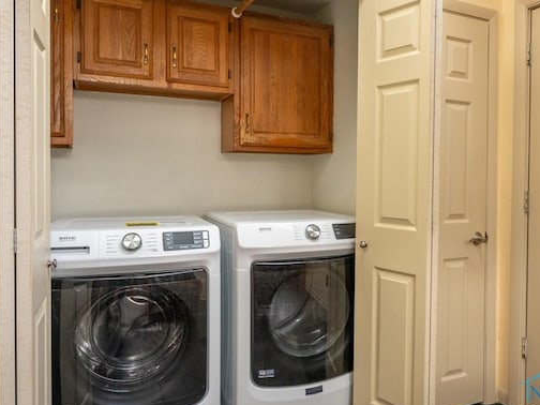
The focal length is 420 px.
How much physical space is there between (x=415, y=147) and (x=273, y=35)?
1.14 m

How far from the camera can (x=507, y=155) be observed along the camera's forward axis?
2.16 metres

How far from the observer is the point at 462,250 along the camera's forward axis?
2148mm

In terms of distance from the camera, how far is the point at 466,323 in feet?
7.14

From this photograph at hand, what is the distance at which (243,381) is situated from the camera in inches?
74.0

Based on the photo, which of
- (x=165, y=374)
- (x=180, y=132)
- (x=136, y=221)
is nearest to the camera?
(x=165, y=374)

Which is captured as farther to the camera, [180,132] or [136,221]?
[180,132]

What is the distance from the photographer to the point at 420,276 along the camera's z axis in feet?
5.56

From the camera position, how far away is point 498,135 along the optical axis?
7.21 feet

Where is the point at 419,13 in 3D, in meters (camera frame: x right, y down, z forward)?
(0.61, -0.77, 1.66)

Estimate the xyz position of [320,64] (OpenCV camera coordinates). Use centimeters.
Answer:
(31, -83, 250)

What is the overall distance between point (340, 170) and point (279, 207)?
0.50 metres

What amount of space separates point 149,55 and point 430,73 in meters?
1.35

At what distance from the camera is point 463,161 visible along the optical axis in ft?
6.99

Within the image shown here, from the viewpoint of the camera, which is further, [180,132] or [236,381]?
[180,132]

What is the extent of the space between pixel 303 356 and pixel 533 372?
3.93 feet

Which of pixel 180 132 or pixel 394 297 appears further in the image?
pixel 180 132

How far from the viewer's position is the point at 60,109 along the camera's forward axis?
197cm

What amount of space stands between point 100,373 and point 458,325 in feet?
5.63

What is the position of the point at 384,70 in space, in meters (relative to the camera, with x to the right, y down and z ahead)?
(0.51, -0.59, 1.82)

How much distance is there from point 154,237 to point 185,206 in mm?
805

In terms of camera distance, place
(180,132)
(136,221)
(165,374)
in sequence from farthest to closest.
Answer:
(180,132)
(136,221)
(165,374)

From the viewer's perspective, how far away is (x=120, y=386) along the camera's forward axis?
1.73 metres
